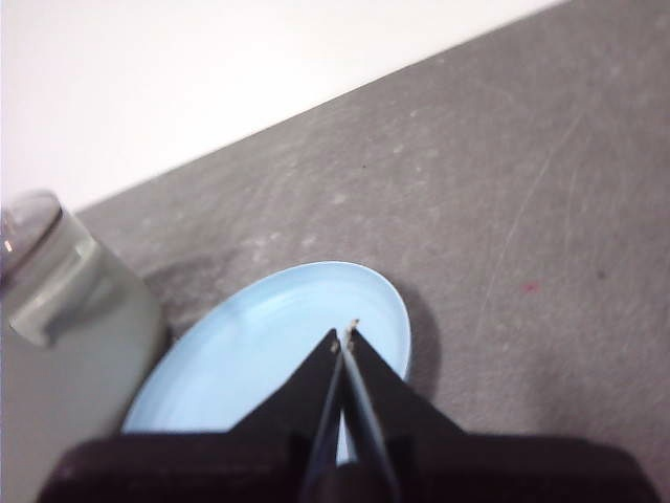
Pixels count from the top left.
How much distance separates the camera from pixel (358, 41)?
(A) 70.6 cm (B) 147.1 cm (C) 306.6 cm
(A)
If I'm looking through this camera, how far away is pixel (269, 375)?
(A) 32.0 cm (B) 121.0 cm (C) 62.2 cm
(A)
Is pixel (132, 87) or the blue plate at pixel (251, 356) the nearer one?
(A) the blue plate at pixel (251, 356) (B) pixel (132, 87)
(A)
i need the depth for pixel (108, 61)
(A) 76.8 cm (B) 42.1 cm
(A)
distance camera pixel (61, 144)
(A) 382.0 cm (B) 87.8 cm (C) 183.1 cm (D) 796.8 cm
(B)
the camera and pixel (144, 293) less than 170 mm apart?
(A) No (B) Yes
(A)
